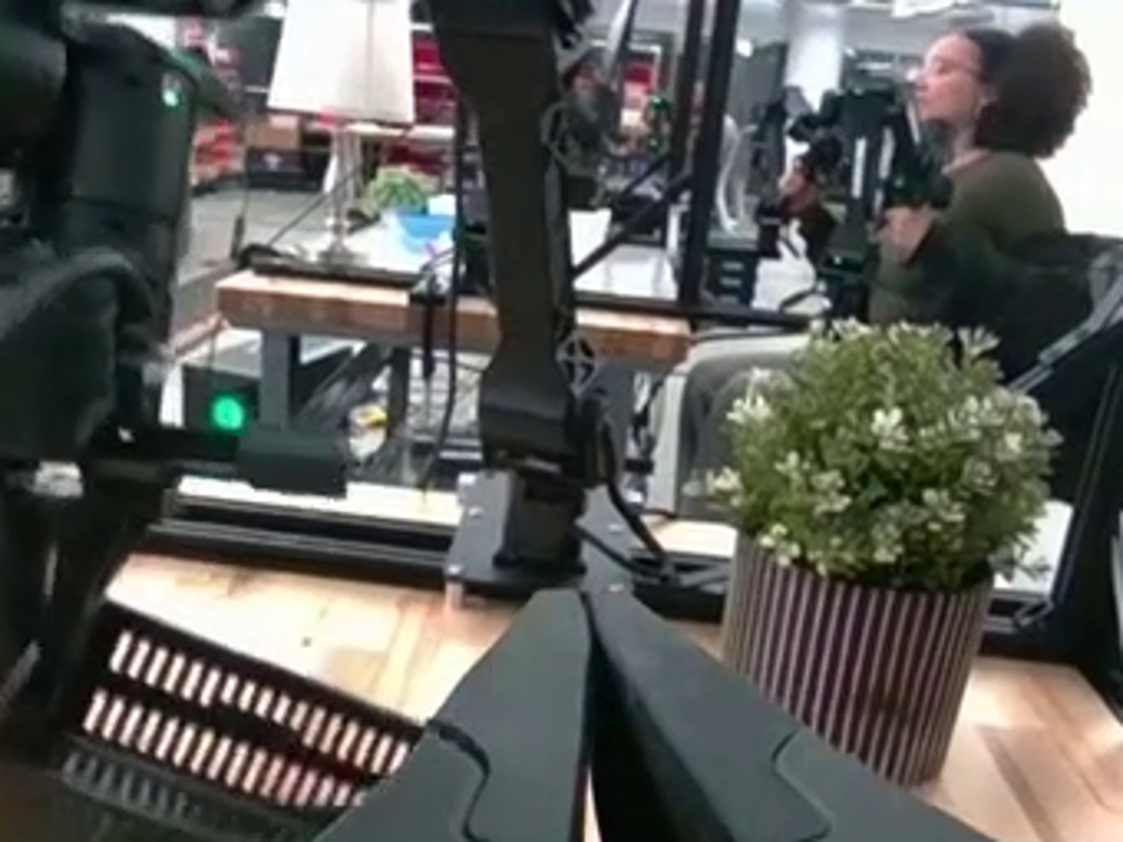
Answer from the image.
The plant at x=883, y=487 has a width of 0.151 meters.
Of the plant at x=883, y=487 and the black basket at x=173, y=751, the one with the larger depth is the plant.
